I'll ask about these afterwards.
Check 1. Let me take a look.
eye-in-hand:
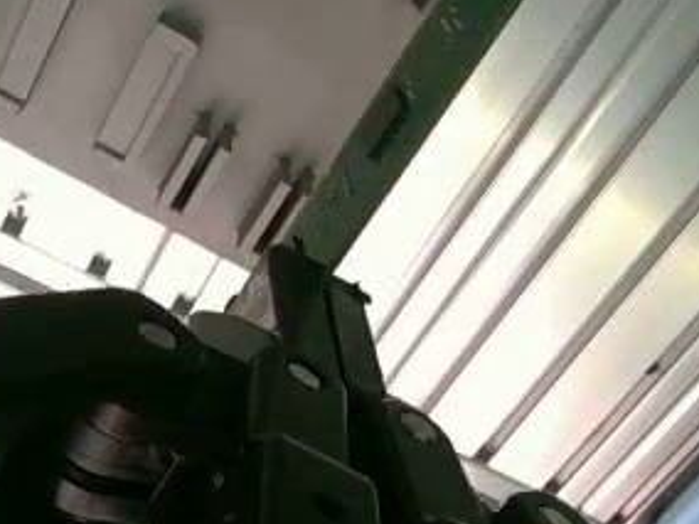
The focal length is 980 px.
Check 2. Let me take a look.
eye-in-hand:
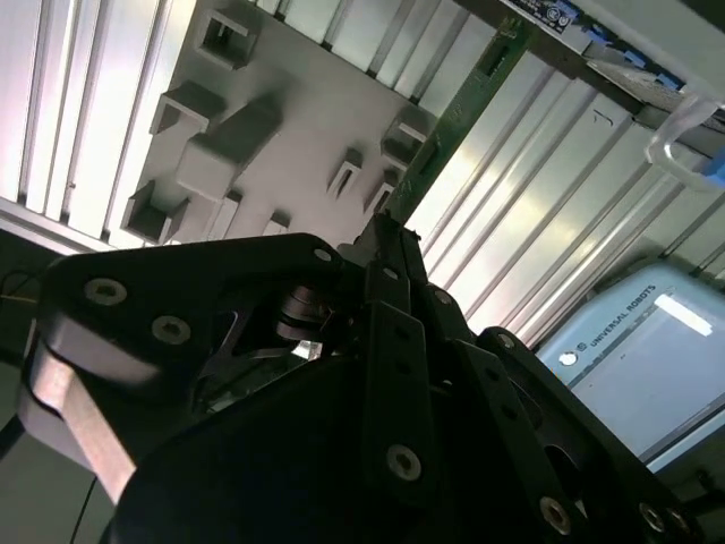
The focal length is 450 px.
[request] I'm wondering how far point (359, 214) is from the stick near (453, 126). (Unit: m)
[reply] 0.242
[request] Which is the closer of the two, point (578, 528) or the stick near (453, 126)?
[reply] point (578, 528)
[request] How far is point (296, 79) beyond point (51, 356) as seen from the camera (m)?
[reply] 0.277
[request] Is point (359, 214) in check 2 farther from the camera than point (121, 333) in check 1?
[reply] Yep.
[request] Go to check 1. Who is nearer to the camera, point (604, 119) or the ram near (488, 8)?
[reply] ram near (488, 8)
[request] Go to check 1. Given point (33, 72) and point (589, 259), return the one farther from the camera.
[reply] point (589, 259)
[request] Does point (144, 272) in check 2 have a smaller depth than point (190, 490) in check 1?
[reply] Yep.
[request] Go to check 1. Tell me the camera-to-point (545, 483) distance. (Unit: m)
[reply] 0.472
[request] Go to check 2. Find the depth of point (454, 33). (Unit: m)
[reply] 0.332
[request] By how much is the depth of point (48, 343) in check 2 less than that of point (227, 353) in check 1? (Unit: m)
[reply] 0.058
